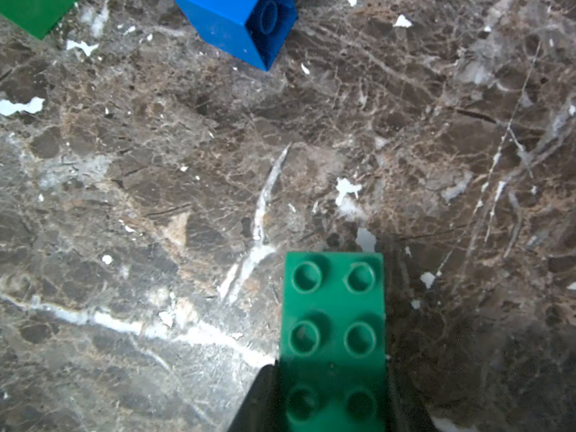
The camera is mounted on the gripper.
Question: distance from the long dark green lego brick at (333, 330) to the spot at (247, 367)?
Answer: approx. 0.063 m

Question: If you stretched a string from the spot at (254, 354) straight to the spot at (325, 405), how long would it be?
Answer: approx. 0.058 m

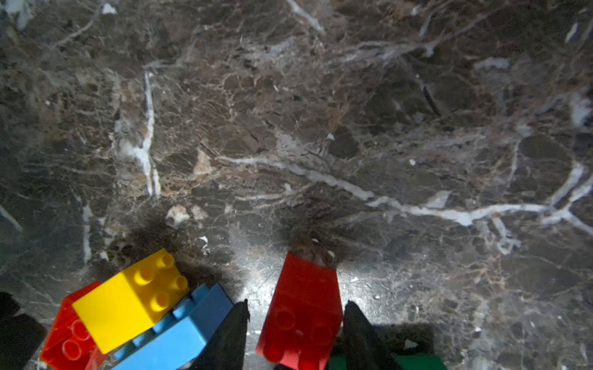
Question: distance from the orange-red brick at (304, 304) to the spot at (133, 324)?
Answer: approx. 0.093 m

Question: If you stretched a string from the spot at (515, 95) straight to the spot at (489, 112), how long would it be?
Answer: approx. 0.013 m

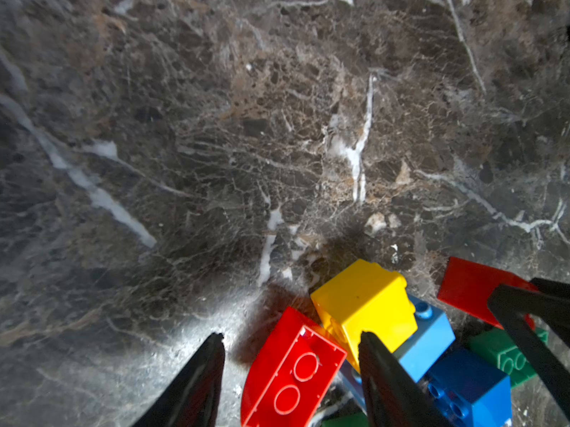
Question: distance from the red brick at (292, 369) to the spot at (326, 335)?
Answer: approx. 0.022 m

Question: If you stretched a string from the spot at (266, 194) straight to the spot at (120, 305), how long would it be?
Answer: approx. 0.080 m

